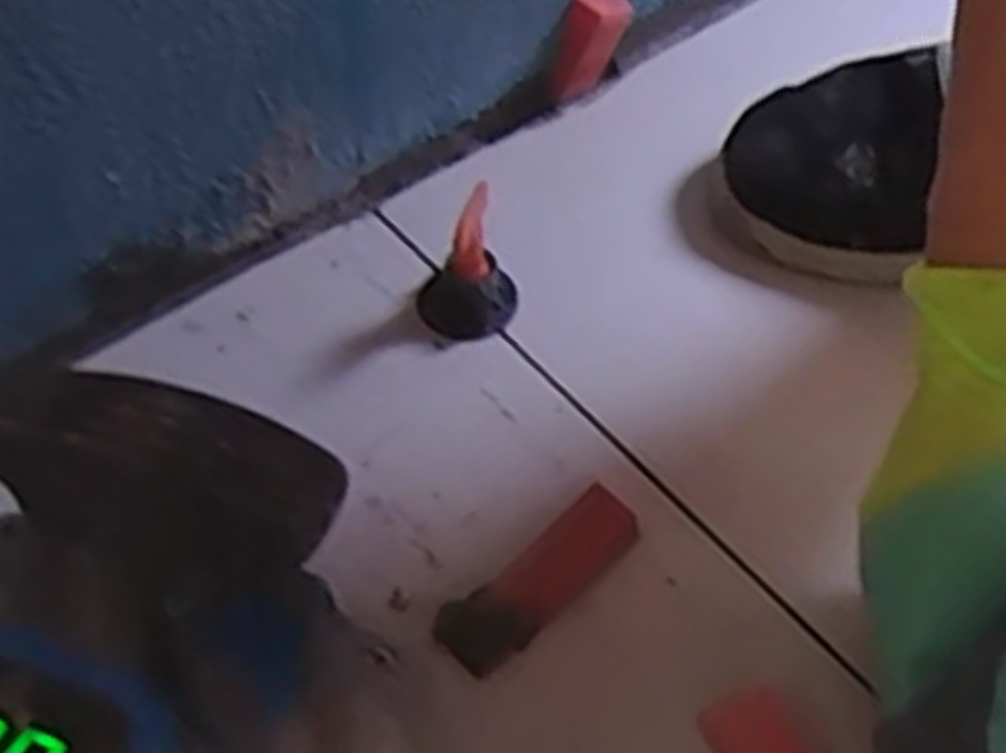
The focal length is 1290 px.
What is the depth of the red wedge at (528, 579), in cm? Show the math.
Opposite edges: (450, 655), (630, 508)
Real span ~ 7.0 cm
Span in pixels = sqrt((630 - 450)**2 + (655 - 508)**2) = 232 px
Distance = focal length * real span / span in pixels = 1290 * 7.0 / 232 = 38.9 cm
